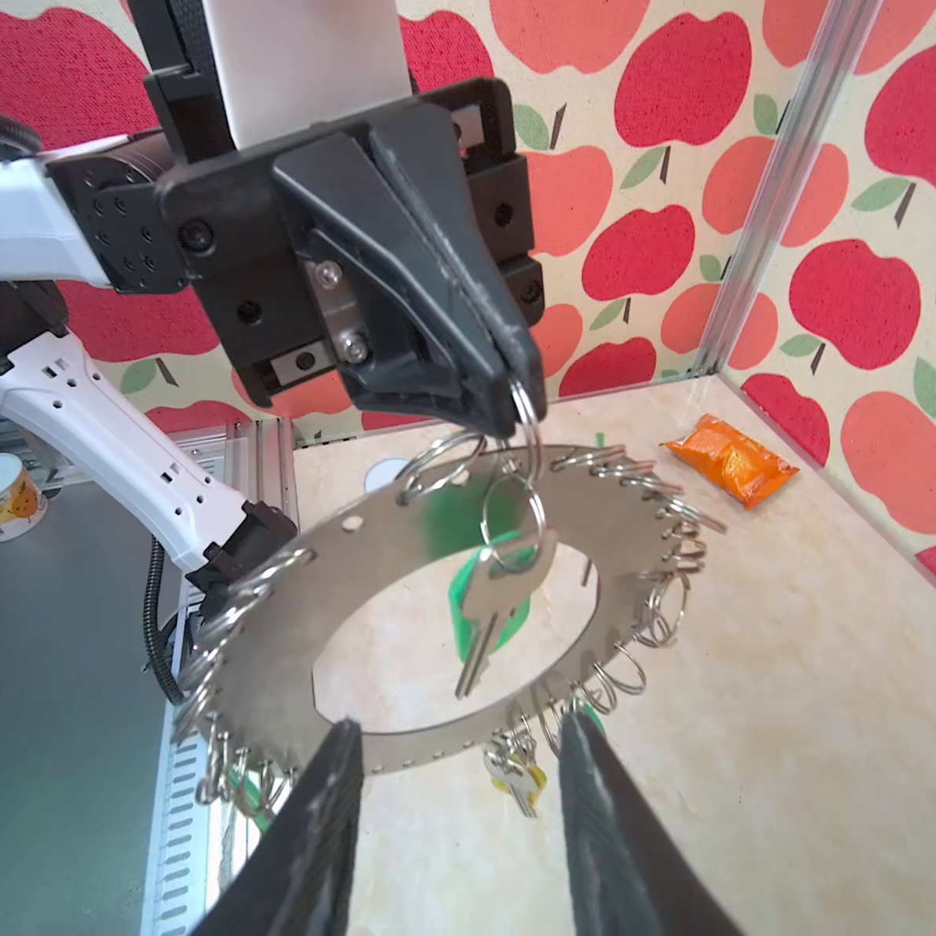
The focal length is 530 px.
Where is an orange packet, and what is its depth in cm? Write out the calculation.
Position in the image: (735, 462)
Opposite edges: (712, 482), (747, 437)
Size in pixels = sqrt((747 - 712)^2 + (482 - 437)^2) = 57 px
Real size: about 7.6 cm
Depth = focal length * real size / size in pixels = 530 * 7.6 / 57 = 70.7 cm
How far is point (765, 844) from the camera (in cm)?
43.0
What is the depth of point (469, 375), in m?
0.095
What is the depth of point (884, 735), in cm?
49.4
